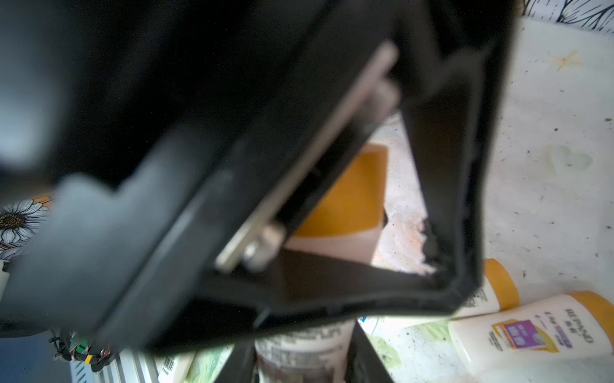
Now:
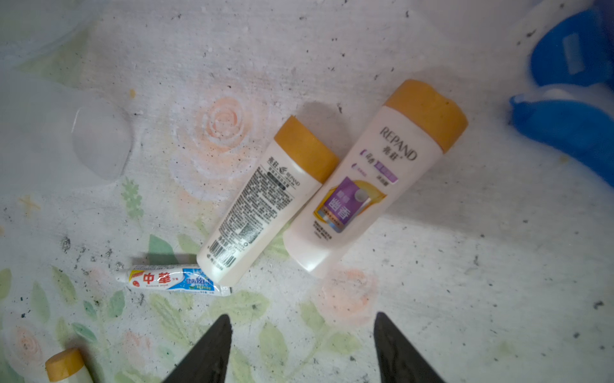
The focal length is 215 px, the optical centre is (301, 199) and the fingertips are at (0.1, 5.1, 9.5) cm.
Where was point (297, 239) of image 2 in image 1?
[468, 334]
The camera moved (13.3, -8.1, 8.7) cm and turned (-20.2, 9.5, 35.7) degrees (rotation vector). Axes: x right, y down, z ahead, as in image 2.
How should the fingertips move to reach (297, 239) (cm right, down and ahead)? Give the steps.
In image 1: (468, 334)
Lens distortion: small
Corrected for the turn = (468, 334) rotated by (20.2, -9.5, -35.7) degrees = (428, 152)
Parallax in x = 428 - 297 = 131 px
Pixels from centre = 428 - 301 = 127 px
Depth = (focal length · move right - pixels from centre · move ahead) / parallax = (215 · 13.3 - 127 · 8.7) / 131 = (2859.5 - 1104.9) / 131 = 1754.6 / 131 = 13.4 cm
Right of the camera ≈ -0.2 cm
Down from the camera ≈ 2.3 cm
From the fingertips = (right, down, depth) - fingertips = (-0.2, 2.3, 13.4) - (0.1, 5.1, 9.5) = (-0.3, -2.8, 3.9) cm
Between the fingers? no
